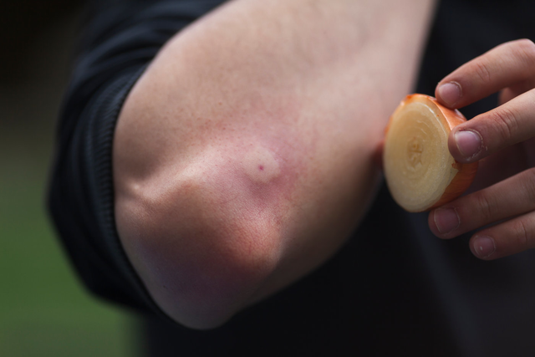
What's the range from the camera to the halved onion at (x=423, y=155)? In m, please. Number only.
0.277
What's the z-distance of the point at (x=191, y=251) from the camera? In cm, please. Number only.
28.3
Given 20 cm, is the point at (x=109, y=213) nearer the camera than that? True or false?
false
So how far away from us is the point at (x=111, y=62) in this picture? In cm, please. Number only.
36.8
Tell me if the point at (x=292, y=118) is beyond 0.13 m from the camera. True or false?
true
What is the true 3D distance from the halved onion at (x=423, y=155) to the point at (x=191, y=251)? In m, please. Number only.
0.124
